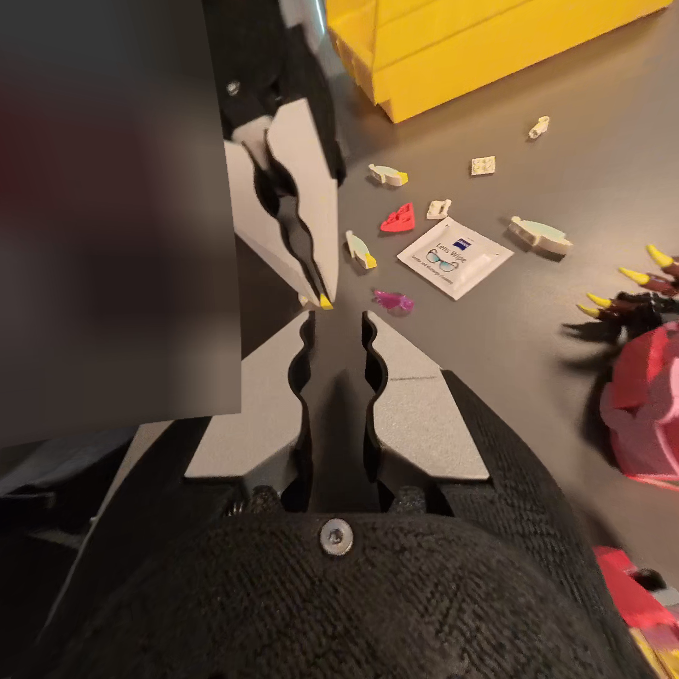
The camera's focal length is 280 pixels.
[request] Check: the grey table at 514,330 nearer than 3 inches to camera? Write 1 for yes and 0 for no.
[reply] 0
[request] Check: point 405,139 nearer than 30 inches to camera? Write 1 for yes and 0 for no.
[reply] 1
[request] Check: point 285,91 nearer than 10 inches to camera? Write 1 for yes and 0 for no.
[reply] 1
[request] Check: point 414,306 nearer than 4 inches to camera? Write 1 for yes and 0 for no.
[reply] 0
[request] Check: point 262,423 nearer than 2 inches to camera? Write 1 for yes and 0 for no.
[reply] 0
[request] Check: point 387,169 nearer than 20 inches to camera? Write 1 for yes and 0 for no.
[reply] 1
